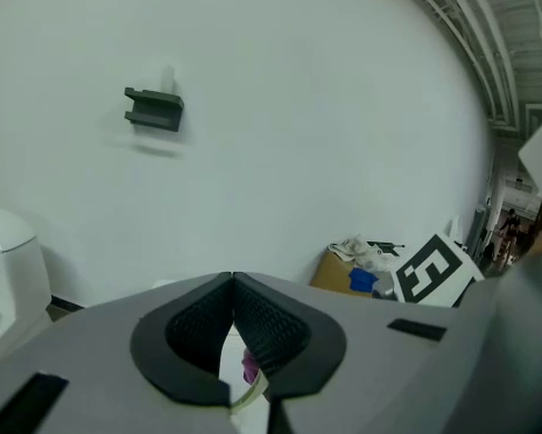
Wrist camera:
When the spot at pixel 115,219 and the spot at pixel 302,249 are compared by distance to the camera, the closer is the spot at pixel 115,219.
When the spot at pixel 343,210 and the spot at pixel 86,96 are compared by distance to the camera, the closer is the spot at pixel 86,96.
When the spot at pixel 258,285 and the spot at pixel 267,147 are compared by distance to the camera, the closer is the spot at pixel 258,285.
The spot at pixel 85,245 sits 19.3 inches from the camera.
